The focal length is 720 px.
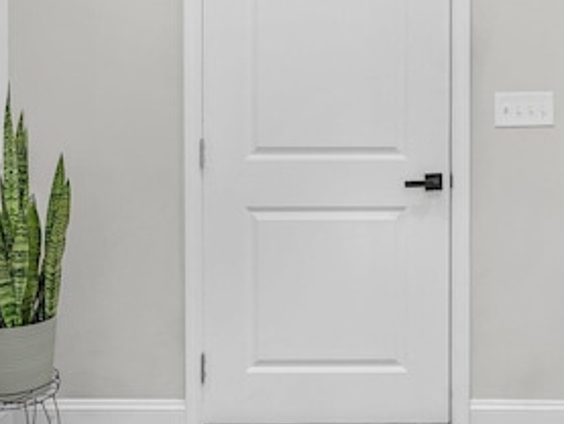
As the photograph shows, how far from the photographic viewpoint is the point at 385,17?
2.36 meters

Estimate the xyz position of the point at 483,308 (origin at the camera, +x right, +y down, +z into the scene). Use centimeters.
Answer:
(69, 33, 245)

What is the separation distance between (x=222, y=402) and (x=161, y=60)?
3.85 feet

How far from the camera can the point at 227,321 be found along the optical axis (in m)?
2.49

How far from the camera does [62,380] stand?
2.57 m

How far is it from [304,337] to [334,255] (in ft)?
0.96

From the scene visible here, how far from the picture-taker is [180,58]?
243 cm

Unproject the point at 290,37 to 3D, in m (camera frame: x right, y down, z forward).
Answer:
(0.03, -0.59, 2.39)

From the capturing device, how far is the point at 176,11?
7.92 feet

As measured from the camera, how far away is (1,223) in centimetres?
207

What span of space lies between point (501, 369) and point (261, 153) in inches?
43.1

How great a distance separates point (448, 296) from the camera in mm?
2441

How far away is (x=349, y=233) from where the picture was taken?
2.44 meters

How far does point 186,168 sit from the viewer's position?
2.45 metres

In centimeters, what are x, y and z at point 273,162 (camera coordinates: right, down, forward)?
(-2, -17, 244)

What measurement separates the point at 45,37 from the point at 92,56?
17 centimetres

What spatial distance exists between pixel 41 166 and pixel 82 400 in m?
0.81

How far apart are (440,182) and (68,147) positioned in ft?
4.15
